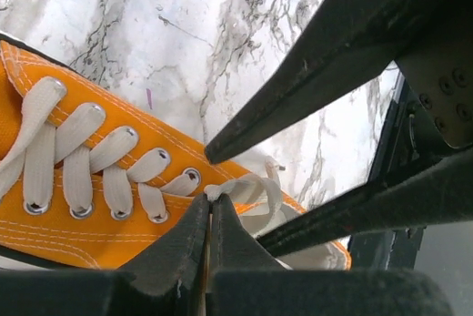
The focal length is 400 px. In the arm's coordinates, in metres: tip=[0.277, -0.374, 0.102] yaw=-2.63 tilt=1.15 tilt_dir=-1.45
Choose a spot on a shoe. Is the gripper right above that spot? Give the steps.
Shoe: pixel (12, 169)
Spot straight below the gripper: (212, 202)
Gap right in the image ≈ -0.061 m
Gap up in the image ≈ 0.011 m
Image right, in the arm's axes = (cos(yaw), sin(yaw)) = (cos(-2.63), sin(-2.63)) = (-0.872, -0.490)
Image up, in the arm's axes = (-sin(yaw), cos(yaw)) = (0.490, -0.872)
Move = gap right * image right + gap up * image up = -0.061 * (-0.872, -0.490) + 0.011 * (0.490, -0.872) = (0.059, 0.020) m
Goal = tip + move = (0.277, -0.374) + (0.059, 0.020) = (0.336, -0.354) m
Distance to move = sqrt(0.059^2 + 0.020^2) = 0.062 m
Lined up (within 0.02 m)? 0.062 >= 0.02, so no
